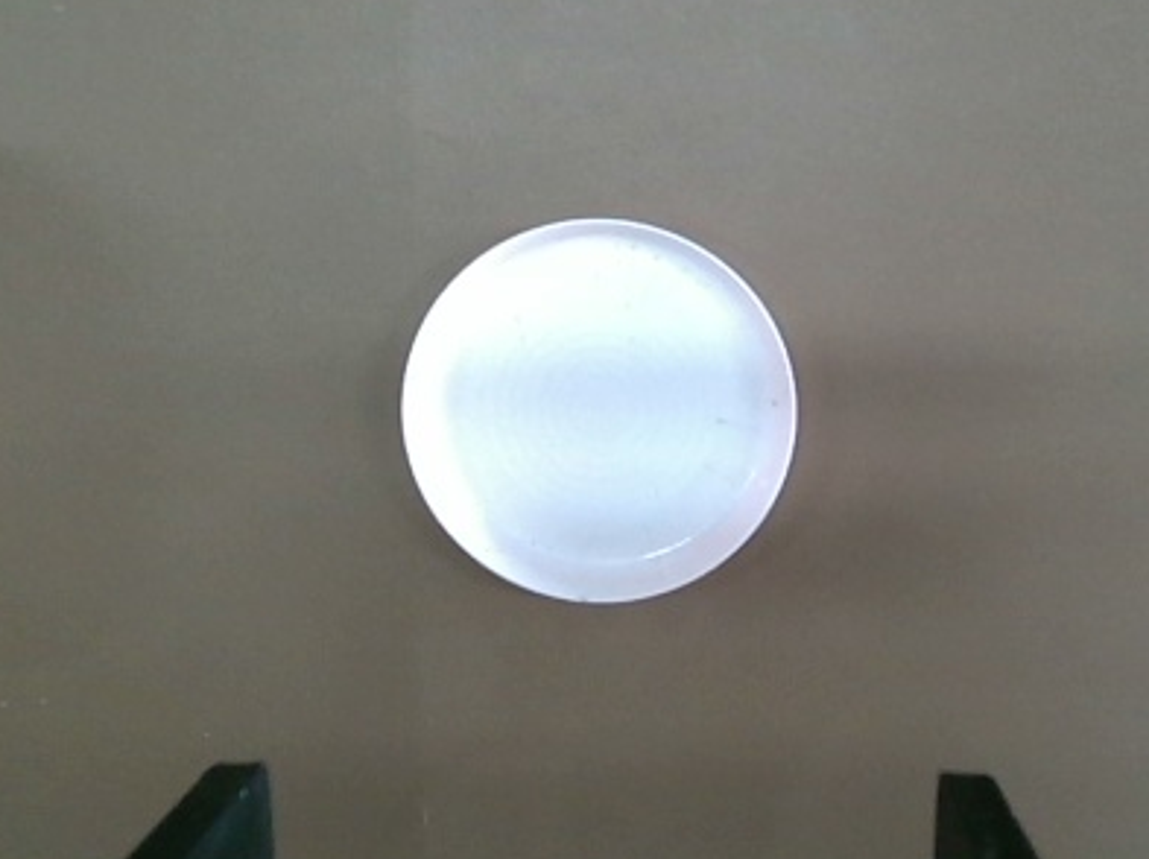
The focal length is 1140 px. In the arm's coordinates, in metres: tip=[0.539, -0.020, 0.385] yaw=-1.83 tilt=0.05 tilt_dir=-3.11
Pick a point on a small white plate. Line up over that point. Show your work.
Small white plate: at (600, 398)
Where the gripper would land: (645, 379)
Gap right in the image ≈ -0.022 m
Gap up in the image ≈ -0.009 m
Image right, in the arm's axes = (cos(yaw), sin(yaw)) = (cos(-1.83), sin(-1.83)) = (-0.256, -0.967)
Image up, in the arm's axes = (-sin(yaw), cos(yaw)) = (0.967, -0.256)
Move = gap right × image right + gap up × image up = -0.022 × (-0.256, -0.967) + (-0.009) × (0.967, -0.256) = (-0.003, 0.024) m
New position = tip + move = (0.539, -0.020) + (-0.003, 0.024) = (0.536, 0.004) m
Length of the move = √((-0.003)² + 0.024²) = 0.024 m
Lined up before moving (within 0.02 m)? 0.024 ≥ 0.02, so no
